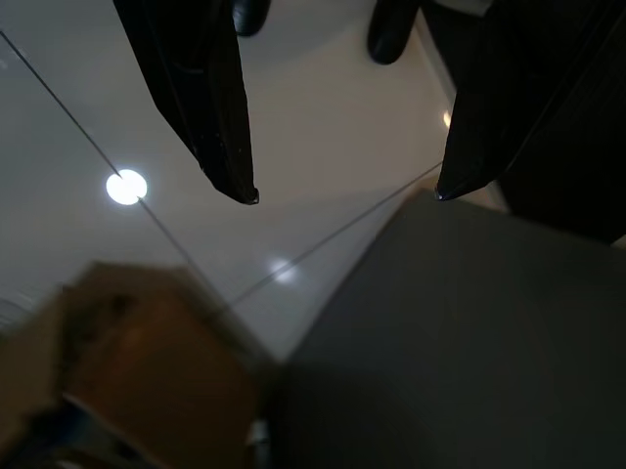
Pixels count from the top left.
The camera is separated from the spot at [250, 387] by 90 centimeters.
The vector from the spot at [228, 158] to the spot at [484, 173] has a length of 6 centimeters.
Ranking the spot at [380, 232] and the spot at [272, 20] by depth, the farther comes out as the spot at [380, 232].
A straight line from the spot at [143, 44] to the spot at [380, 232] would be 77 centimeters long.
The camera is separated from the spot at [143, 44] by 6 centimeters.
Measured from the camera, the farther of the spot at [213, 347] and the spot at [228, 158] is the spot at [213, 347].
